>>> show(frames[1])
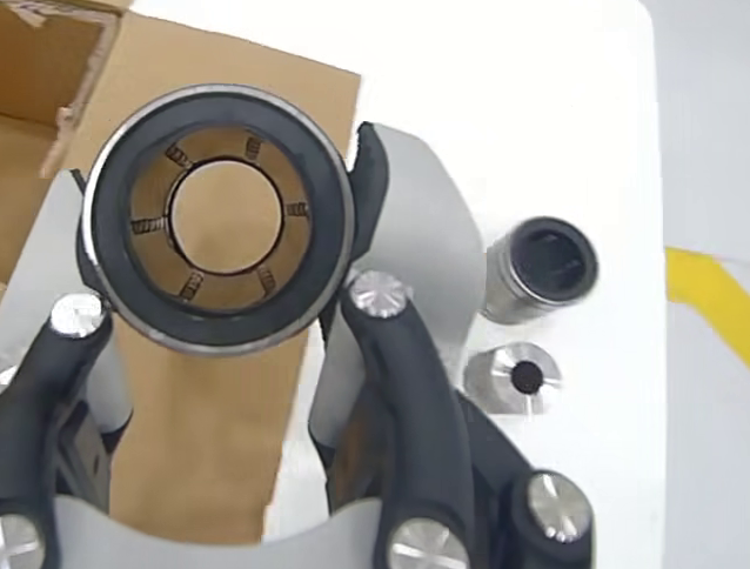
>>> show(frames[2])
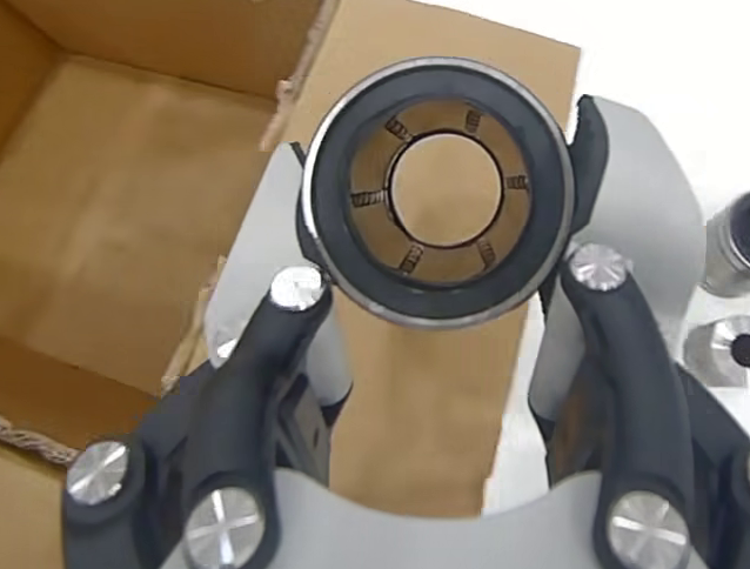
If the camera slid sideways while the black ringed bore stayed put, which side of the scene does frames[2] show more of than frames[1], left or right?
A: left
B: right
A
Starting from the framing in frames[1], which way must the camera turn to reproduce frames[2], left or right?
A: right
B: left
B
